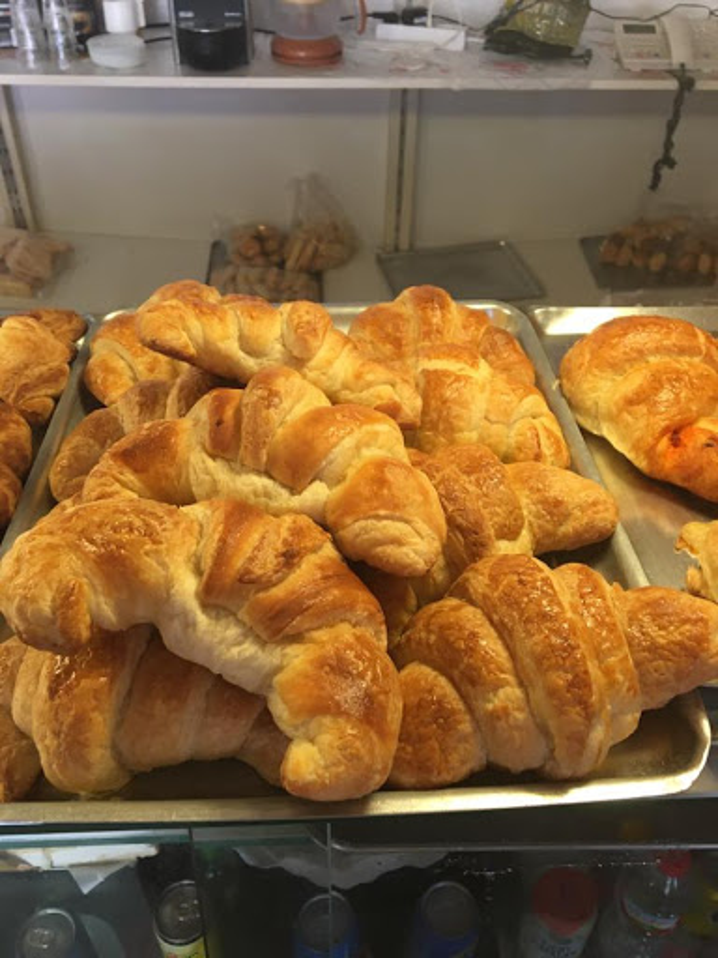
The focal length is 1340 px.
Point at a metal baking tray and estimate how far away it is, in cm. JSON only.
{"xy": [464, 270], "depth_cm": 233.8}
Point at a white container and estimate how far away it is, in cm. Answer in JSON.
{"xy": [116, 51], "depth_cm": 203.8}
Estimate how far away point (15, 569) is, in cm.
122.2
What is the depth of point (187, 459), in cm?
133.1
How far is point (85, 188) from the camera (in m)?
2.366
